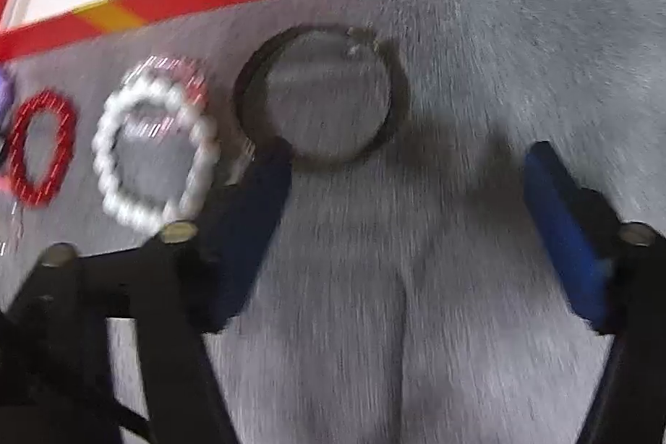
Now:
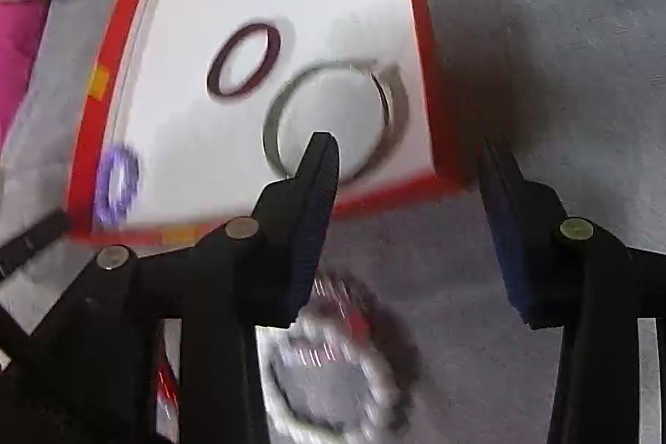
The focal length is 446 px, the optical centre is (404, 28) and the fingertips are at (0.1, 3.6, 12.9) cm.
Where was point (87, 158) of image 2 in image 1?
out of view
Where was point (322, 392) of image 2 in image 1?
[154, 168]
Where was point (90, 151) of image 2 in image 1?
out of view
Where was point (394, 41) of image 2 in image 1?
out of view
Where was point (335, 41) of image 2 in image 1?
out of view
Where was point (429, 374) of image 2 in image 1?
[248, 143]
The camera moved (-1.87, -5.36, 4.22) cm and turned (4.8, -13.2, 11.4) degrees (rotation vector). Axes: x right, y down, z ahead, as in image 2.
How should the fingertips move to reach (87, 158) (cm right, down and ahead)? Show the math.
In image 1: out of view, so can't triangulate
Depth ≈ 24.9 cm
Right of the camera ≈ -22.6 cm
Down from the camera ≈ 9.3 cm
Offset = (right, down, depth) - fingertips = (-22.6, 9.3, 24.9) - (0.1, 3.6, 12.9) = (-22.7, 5.7, 12.0) cm
Between the fingers? no
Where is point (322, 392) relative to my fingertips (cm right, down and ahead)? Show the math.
In image 1: (154, 168)
Lens distortion: too large to triangulate
Depth ≈ 12.6 cm
Right of the camera ≈ -3.2 cm
Down from the camera ≈ 14.0 cm
Offset = (right, down, depth) - fingertips = (-3.2, 14.0, 12.6) - (0.1, 3.6, 12.9) = (-3.3, 10.4, -0.3) cm
Between the fingers? no
